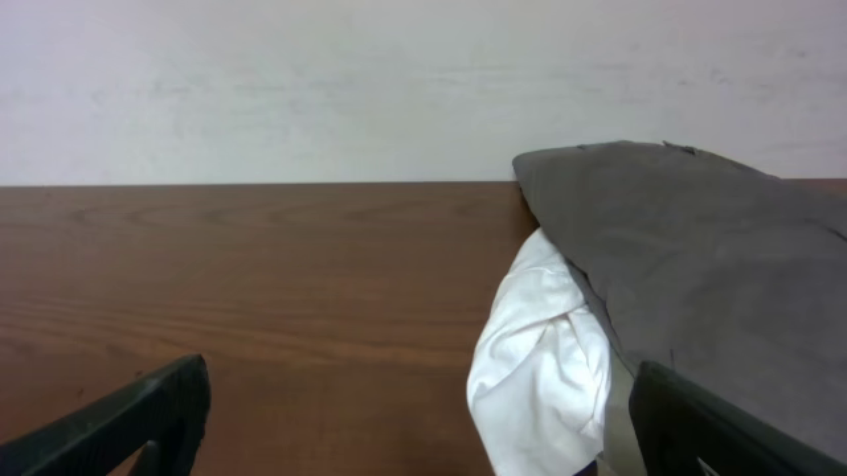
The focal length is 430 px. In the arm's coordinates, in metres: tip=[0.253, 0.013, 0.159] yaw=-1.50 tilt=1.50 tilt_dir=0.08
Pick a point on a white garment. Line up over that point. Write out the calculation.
White garment: at (543, 357)
Going straight down, the gripper lands: below the picture
Offset right in the picture ≈ 0.071 m
Offset up in the picture ≈ 0.153 m
Picture right, in the arm's axes = (cos(yaw), sin(yaw)) = (cos(-1.50), sin(-1.50)) = (0.071, -0.997)
Picture up, in the arm's axes = (-sin(yaw), cos(yaw)) = (0.997, 0.071)
Move = offset right × picture right + offset up × picture up = 0.071 × (0.071, -0.997) + 0.153 × (0.997, 0.071) = (0.158, -0.060) m
Goal = tip + move = (0.253, 0.013) + (0.158, -0.060) = (0.411, -0.047) m
Length of the move = √(0.158² + (-0.060)²) = 0.169 m
Already lined up (within 0.02 m)? 0.169 ≥ 0.02, so no
